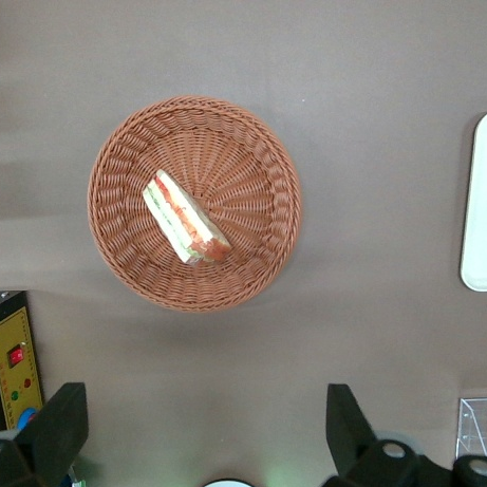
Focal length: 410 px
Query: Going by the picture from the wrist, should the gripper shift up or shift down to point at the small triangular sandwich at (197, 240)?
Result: up
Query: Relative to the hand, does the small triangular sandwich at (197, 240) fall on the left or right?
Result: left
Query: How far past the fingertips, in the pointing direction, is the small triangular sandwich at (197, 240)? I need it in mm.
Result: about 347 mm
